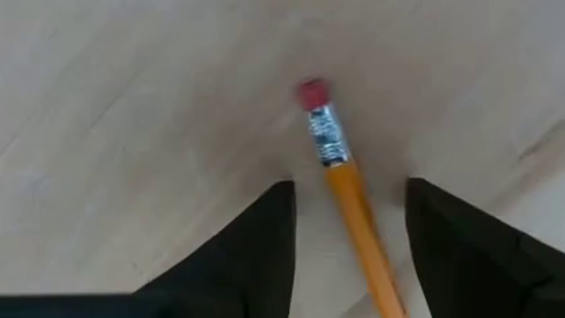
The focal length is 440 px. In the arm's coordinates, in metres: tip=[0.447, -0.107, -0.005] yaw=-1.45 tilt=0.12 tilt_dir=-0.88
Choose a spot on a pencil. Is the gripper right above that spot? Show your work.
Pencil: at (345, 195)
Where the gripper would land: (345, 194)
Offset right in the picture ≈ -0.001 m
Offset up in the picture ≈ 0.003 m
Picture right, in the arm's axes = (cos(yaw), sin(yaw)) = (cos(-1.45), sin(-1.45)) = (0.121, -0.993)
Picture up, in the arm's axes = (-sin(yaw), cos(yaw)) = (0.993, 0.121)
Move = offset right × picture right + offset up × picture up = -0.001 × (0.121, -0.993) + 0.003 × (0.993, 0.121) = (0.003, 0.001) m
Goal = tip + move = (0.447, -0.107) + (0.003, 0.001) = (0.450, -0.106) m
Distance to move = √(0.003² + 0.001²) = 0.003 m
Lined up (within 0.02 m)? 0.003 < 0.02, so yes
